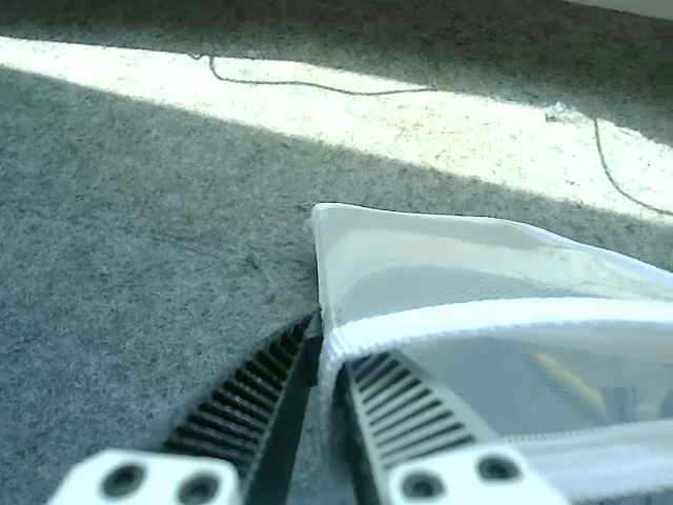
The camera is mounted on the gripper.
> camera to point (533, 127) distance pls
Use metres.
0.366 m
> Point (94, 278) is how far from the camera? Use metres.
0.312 m
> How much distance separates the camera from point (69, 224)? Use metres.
0.327 m
